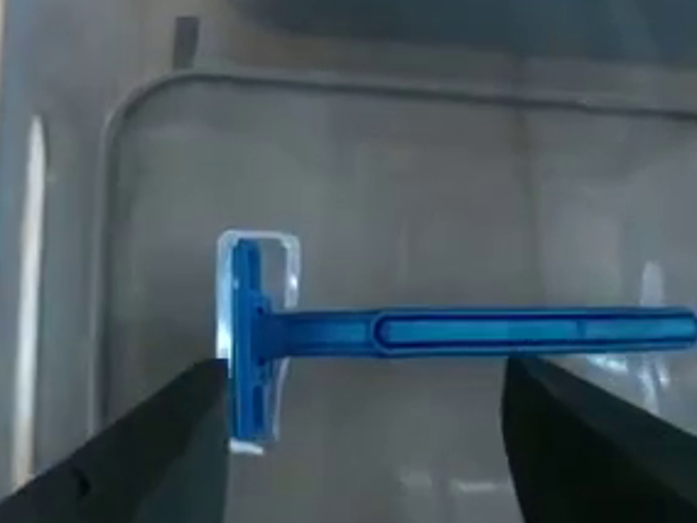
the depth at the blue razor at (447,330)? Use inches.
6.7 inches.
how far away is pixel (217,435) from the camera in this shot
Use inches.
3.6 inches.
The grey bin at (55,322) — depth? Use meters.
Approximately 0.168 meters.
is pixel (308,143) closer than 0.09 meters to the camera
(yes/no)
no
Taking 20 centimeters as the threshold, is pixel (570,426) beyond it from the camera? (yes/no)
no
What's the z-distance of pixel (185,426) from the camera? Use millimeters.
82 millimeters from the camera.
